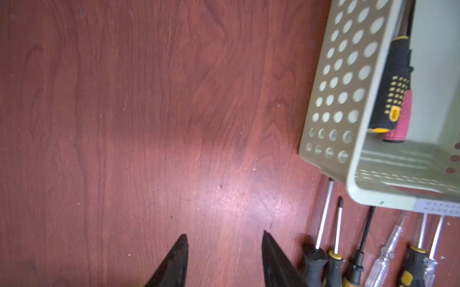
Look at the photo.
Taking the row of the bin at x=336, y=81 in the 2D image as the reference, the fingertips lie below it.
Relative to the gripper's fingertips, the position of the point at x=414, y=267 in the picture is lower.
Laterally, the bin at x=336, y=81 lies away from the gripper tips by 10 cm right.
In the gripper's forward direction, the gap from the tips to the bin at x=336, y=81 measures 9 cm.
